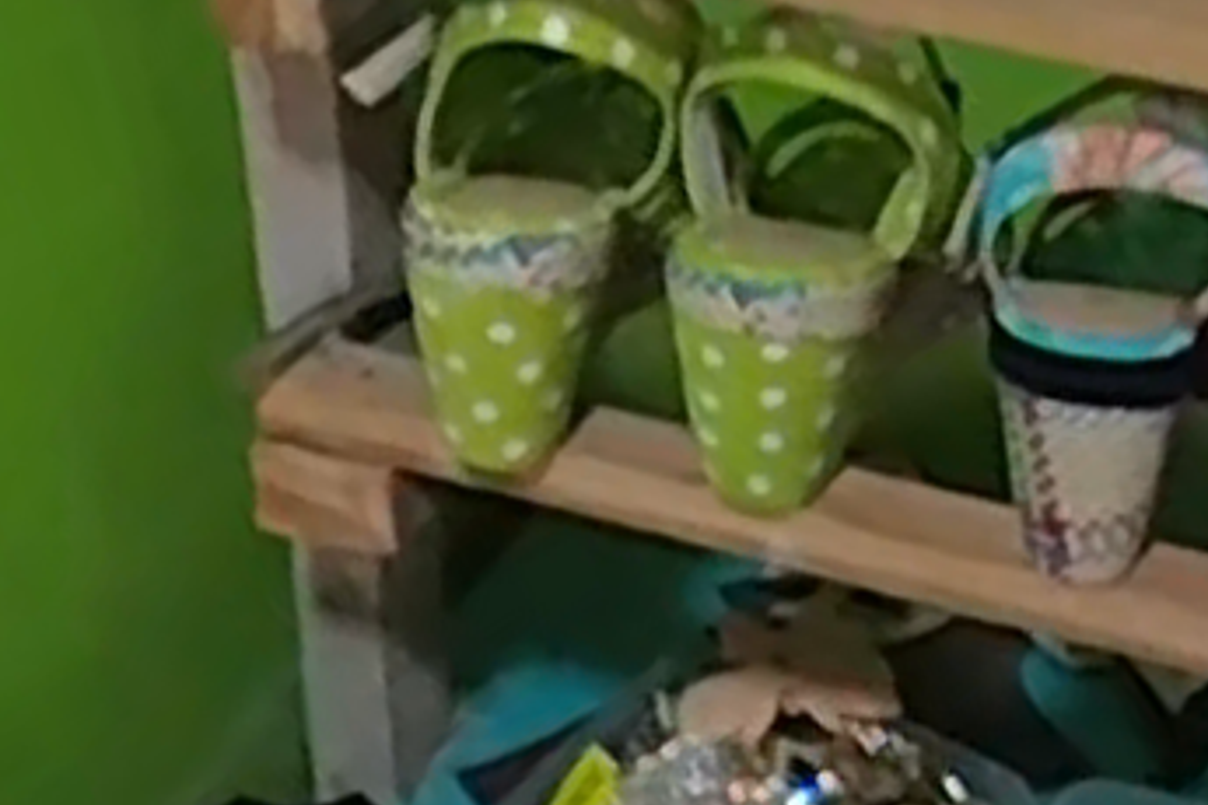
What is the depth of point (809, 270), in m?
0.70
